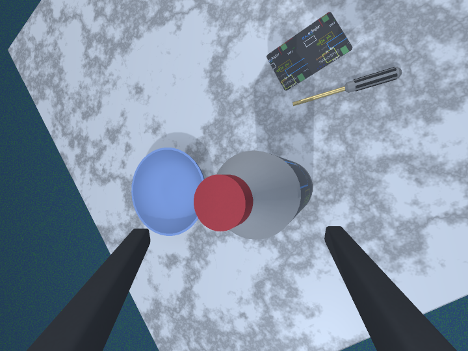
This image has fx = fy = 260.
Question: The screwdriver at (359, 84), left of the hand or right of it?
Answer: right

Question: Before approaching the card at (309, 51), how far must I move horizontally and vertically to be lined up, in inches? No need to be exact.
Answer: 3 inches to the right; 3 inches up

Question: Is the screwdriver at (359, 84) still farther away than 5 inches along the line the tool tip is pointing?
Answer: yep

